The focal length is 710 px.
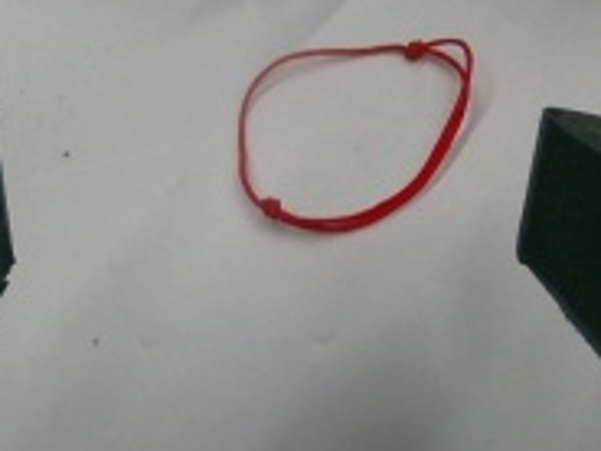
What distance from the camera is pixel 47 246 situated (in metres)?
0.17

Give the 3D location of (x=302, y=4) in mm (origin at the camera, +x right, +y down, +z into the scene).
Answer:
(0, -62, 198)

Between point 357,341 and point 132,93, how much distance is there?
0.315 feet

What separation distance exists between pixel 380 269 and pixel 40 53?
12.8 cm

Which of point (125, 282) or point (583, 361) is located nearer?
point (583, 361)

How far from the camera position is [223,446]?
0.433 feet

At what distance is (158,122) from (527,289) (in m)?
0.10

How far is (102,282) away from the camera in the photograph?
157 mm

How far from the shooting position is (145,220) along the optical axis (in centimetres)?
16.4

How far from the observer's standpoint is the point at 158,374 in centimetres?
14.2

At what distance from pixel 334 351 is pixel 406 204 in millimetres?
37

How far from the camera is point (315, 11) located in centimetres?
19.6

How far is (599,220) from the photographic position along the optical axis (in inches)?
3.45

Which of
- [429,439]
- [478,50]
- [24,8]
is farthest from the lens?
[24,8]

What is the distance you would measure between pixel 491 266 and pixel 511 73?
0.05 meters

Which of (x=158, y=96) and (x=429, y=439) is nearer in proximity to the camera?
(x=429, y=439)

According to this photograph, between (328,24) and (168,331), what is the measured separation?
9.5 centimetres

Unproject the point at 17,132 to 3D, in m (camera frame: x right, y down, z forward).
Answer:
(-0.078, -0.026, 0.189)

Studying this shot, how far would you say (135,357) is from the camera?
0.474 ft

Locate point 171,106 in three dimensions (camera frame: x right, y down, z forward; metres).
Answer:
(-0.034, -0.031, 0.184)

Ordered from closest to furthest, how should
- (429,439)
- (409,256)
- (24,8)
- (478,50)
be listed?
(429,439) → (409,256) → (478,50) → (24,8)

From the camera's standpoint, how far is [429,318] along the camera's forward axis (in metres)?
0.14

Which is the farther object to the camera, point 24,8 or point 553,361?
point 24,8
